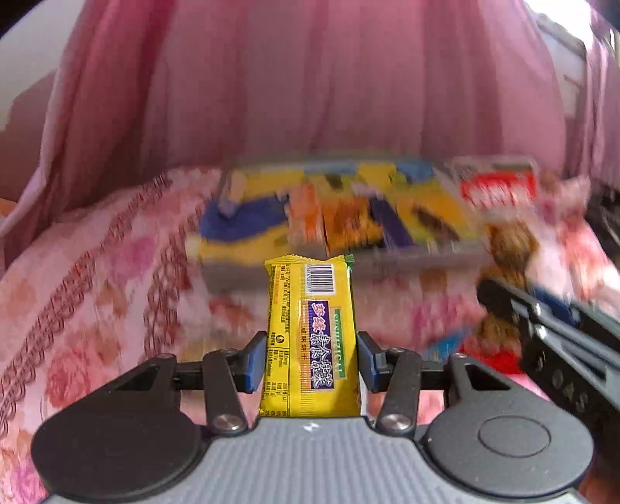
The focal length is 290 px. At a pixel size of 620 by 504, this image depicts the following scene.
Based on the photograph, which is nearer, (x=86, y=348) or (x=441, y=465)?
(x=441, y=465)

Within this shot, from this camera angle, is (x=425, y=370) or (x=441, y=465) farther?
(x=425, y=370)

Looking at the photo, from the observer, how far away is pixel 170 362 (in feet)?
0.285

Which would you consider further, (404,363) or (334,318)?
(334,318)

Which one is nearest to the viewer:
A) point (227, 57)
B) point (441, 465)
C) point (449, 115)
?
point (441, 465)

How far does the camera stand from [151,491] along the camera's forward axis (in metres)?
0.034

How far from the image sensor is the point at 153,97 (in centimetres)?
40.9

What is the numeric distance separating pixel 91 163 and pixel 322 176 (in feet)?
1.509

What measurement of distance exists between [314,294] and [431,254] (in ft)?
0.515

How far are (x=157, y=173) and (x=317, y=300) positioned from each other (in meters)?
0.553

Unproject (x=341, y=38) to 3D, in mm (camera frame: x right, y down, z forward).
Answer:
(56, -442, 417)

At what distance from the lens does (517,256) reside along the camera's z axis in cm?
15.0

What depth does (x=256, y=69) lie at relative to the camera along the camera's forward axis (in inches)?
18.70

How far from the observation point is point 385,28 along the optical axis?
15.42 inches

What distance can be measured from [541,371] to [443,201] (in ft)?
1.182

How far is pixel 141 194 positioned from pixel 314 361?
475 millimetres

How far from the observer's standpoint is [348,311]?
152mm

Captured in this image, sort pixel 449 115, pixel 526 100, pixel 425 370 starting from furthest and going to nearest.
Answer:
pixel 449 115, pixel 526 100, pixel 425 370

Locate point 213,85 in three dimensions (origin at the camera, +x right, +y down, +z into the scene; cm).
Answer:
(-18.9, -35.1, 44.2)

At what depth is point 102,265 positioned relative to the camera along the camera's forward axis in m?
0.299

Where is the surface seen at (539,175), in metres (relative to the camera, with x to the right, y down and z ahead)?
(0.432, -0.180, 0.398)

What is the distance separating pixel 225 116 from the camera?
50.7 centimetres

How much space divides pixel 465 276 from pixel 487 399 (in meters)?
0.257
